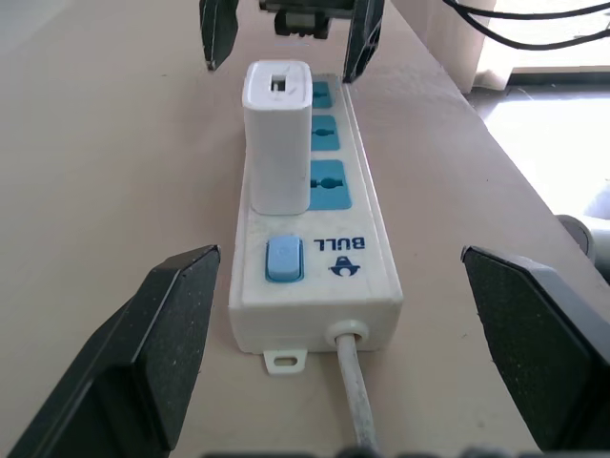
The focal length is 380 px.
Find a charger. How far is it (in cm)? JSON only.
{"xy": [278, 134], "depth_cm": 12.3}
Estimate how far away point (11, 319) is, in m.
0.155
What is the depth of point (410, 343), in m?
0.150
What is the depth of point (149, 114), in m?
0.271
